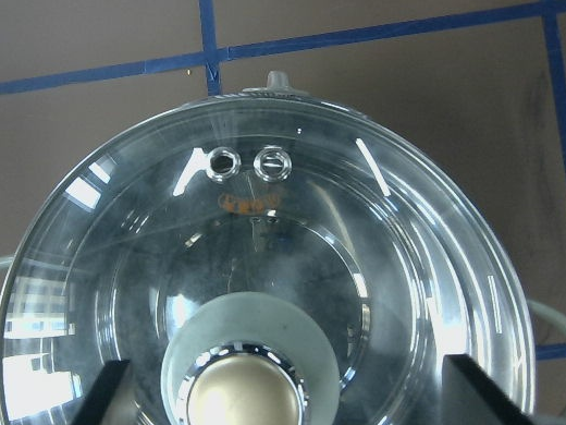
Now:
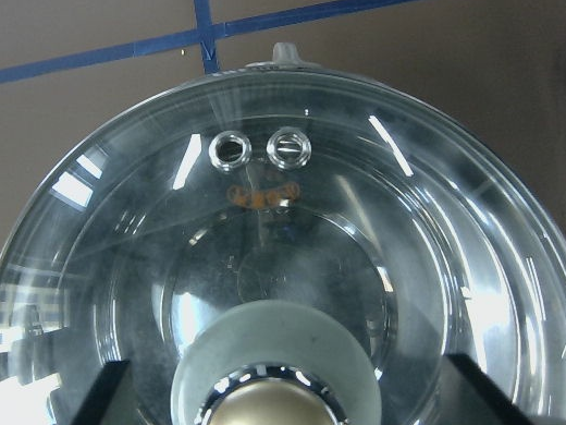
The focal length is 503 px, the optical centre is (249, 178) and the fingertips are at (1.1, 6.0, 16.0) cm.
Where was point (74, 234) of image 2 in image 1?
[83, 232]
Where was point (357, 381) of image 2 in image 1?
[320, 365]
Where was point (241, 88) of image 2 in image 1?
[235, 110]
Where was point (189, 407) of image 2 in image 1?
[176, 380]
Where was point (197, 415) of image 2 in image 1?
[181, 386]
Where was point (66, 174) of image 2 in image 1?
[79, 179]
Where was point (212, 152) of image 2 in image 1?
[208, 164]
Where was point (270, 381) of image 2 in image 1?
[245, 356]
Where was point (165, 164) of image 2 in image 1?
[167, 172]
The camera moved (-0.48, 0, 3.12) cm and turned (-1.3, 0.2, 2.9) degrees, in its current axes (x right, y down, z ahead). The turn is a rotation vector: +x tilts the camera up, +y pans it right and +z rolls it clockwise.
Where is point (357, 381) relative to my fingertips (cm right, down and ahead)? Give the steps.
In image 1: (320, 365)
Lens distortion: small
Without the rotation = (320, 365) rotated by (1.3, -0.2, -2.9) degrees = (327, 348)
Parallax in y = 348 - 381 = -33 px
Pixels from centre = 348 - 178 = 170 px
Depth = (focal length · move down - pixels from centre · move ahead) / parallax = (503 · 0 - 170 · 3.12) / (-33) = (0 - 530.4) / (-33) = -530.4 / (-33) = 16.1 cm
Right of the camera = (x - centre x) · depth / focal length = (357 - 249) · 16.1 / 503 = 3.5 cm
Down from the camera = (y - centre y) · depth / focal length = (381 - 178) · 16.1 / 503 = 6.5 cm
From the fingertips = (right, down, depth) - fingertips = (3.5, 6.5, 16.1) - (1.1, 6.0, 16.0) = (2.4, 0.5, 0.1) cm
If I closed now, would that point be between the fingertips? maybe
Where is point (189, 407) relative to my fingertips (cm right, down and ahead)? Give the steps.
In image 1: (176, 380)
Lens distortion: small
Without the rotation = (176, 380) rotated by (1.3, -0.2, -2.9) degrees = (185, 370)
Parallax in y = 370 - 407 = -37 px
Pixels from centre = 370 - 178 = 192 px
Depth = (focal length · move down - pixels from centre · move ahead) / parallax = (503 · 0 - 192 · 3.12) / (-37) = (0 - 599.04) / (-37) = -599.04 / (-37) = 16.2 cm
Right of the camera = (x - centre x) · depth / focal length = (189 - 249) · 16.2 / 503 = -1.9 cm
Down from the camera = (y - centre y) · depth / focal length = (407 - 178) · 16.2 / 503 = 7.4 cm
From the fingertips = (right, down, depth) - fingertips = (-1.9, 7.4, 16.2) - (1.1, 6.0, 16.0) = (-3.0, 1.4, 0.2) cm
If I closed now, would that point be between the fingertips? maybe
